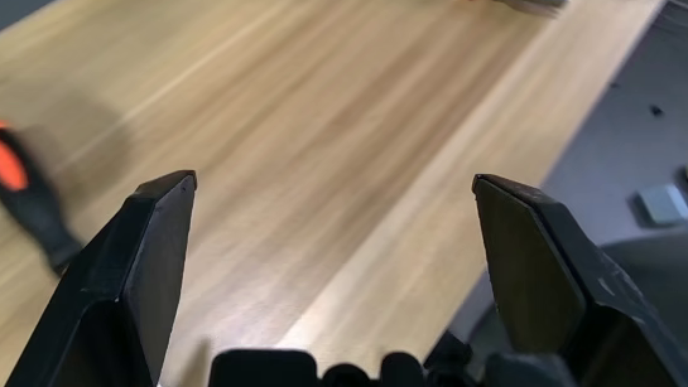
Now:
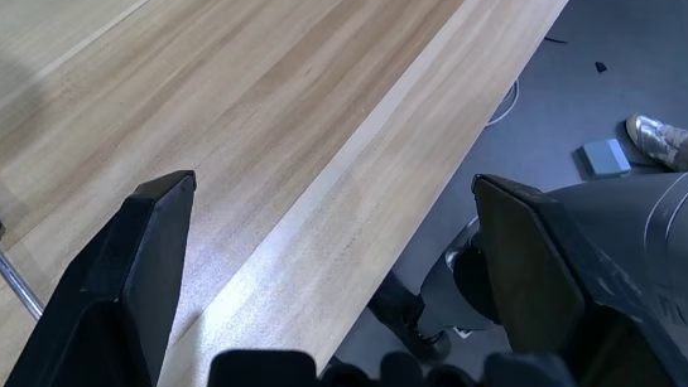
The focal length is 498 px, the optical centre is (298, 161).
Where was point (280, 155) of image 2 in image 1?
[347, 198]
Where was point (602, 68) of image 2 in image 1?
[657, 112]
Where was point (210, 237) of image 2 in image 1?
[279, 275]
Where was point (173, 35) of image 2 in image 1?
[247, 83]
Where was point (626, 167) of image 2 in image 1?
[687, 214]
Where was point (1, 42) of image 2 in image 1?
[94, 87]
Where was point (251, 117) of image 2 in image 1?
[319, 161]
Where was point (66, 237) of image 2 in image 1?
hidden
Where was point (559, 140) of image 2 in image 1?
[613, 185]
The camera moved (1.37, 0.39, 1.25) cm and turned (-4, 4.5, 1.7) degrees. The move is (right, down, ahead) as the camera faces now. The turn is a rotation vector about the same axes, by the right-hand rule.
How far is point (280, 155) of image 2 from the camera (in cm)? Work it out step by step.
Same point in image 1: (347, 198)
Lens distortion: small
With the camera's turn undone = (347, 198) rotated by (4, -4.5, -1.7) degrees = (308, 162)
Shift in x = 308 − 280 = 28 px
Pixels from centre = 308 − 298 = 10 px
Depth = (focal length × move right − pixels from centre × move ahead) ÷ shift = (498 × 1.37 − 10 × 1.25) ÷ 28 = (682.26 − 12.5) ÷ 28 = 669.76 ÷ 28 = 23.9 cm
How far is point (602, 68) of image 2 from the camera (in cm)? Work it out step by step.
Same point in image 1: (657, 112)
Lens distortion: too large to triangulate
Estimated depth ≈ 111.7 cm
